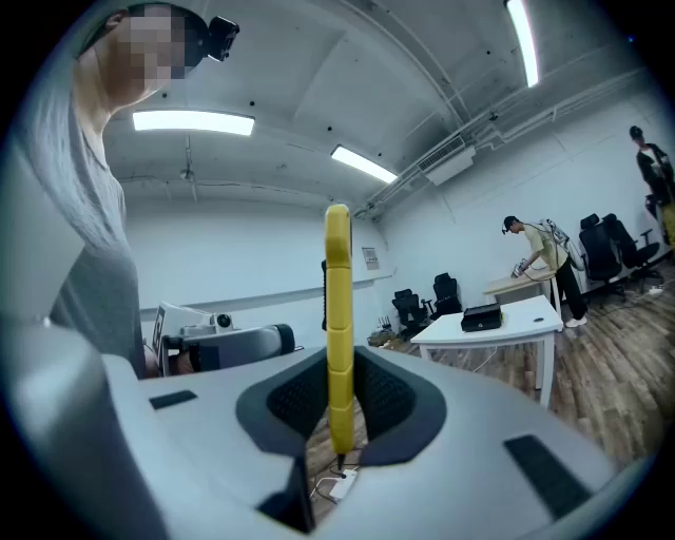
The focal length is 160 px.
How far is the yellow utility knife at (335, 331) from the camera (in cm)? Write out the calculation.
Real size ≈ 1.5 cm
Edges: (326, 332), (352, 331)
Size in the image = √((352 - 326)² + (332 - 331)²) = 26 px
Depth = focal length · real size / size in the image = 160 · 1.5 / 26 = 9.2 cm
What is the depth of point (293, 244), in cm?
256.6
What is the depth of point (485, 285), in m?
2.188
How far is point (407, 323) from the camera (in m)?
2.815
